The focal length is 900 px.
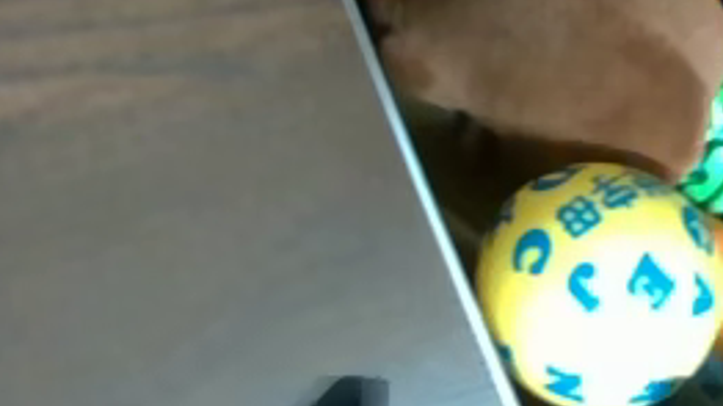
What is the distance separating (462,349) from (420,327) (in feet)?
0.053

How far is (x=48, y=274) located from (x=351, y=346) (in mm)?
105

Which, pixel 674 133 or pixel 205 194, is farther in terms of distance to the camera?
pixel 205 194

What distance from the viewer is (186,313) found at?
32.2 centimetres

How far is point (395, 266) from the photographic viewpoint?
0.318 meters

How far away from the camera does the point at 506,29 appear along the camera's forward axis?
0.764ft

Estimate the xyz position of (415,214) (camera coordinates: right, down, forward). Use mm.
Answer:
(20, 4, 317)

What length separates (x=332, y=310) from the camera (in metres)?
0.319

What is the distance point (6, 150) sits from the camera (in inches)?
12.89

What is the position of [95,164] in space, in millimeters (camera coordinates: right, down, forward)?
(-90, -14, 325)

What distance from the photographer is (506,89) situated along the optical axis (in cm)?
23.6

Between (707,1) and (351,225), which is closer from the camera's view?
(707,1)

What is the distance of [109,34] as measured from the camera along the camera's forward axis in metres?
0.326

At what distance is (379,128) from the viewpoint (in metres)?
0.319

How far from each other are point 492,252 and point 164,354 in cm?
14.4

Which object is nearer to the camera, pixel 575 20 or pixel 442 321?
pixel 575 20

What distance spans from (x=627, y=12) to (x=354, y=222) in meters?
0.129
